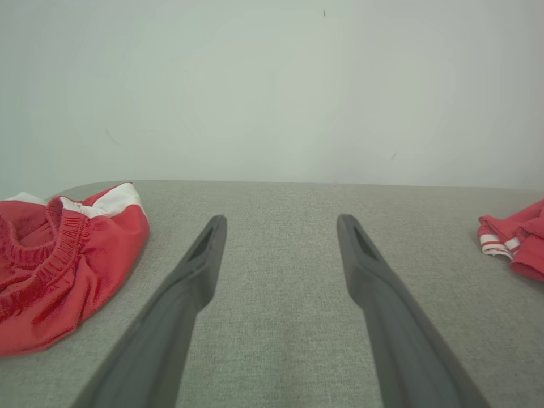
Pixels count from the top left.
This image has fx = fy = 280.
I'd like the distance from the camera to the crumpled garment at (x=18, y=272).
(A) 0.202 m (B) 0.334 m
(A)

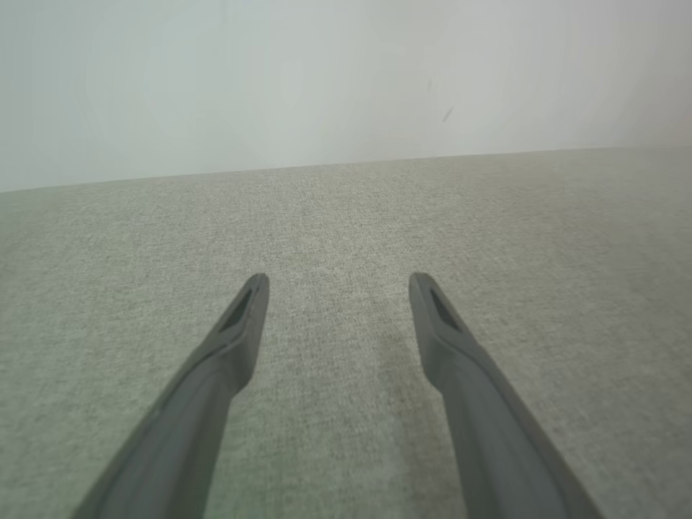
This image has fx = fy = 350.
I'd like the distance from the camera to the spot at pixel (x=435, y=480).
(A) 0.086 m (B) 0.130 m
(A)

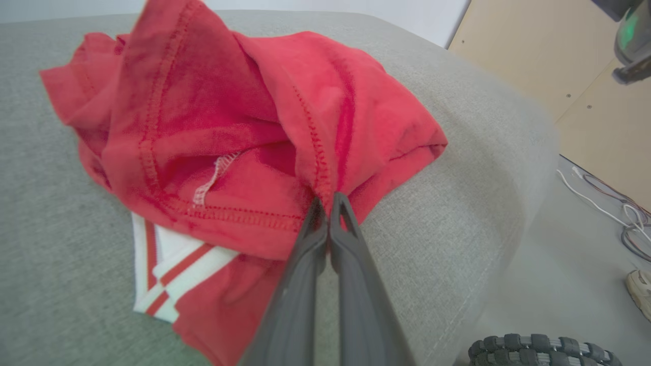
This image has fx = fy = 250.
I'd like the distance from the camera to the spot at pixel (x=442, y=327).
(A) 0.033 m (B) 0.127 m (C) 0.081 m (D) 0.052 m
(B)

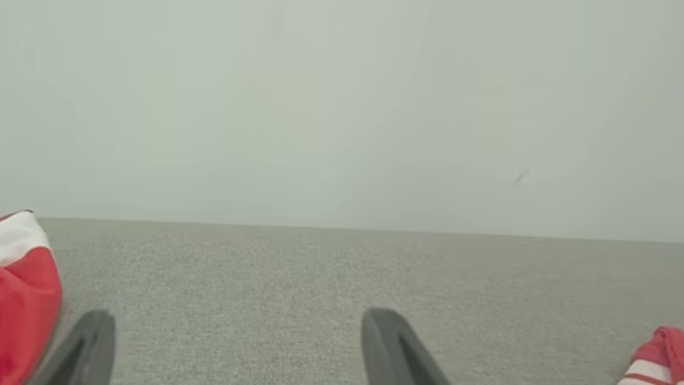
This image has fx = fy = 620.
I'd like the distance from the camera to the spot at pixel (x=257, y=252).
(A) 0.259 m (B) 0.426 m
(B)

